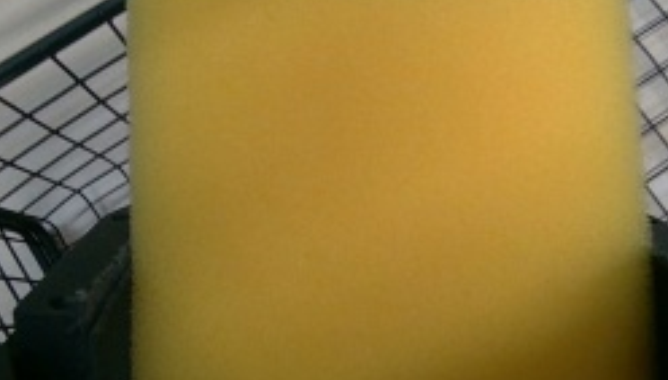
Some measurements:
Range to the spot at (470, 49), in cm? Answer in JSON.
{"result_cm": 7.7}
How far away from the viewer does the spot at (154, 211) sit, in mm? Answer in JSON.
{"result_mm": 75}
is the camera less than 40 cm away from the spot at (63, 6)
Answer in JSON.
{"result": true}
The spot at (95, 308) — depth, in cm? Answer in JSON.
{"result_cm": 6.7}
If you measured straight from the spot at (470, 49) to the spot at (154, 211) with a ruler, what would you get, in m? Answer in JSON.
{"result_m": 0.046}
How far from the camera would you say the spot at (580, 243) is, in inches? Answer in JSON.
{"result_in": 3.0}
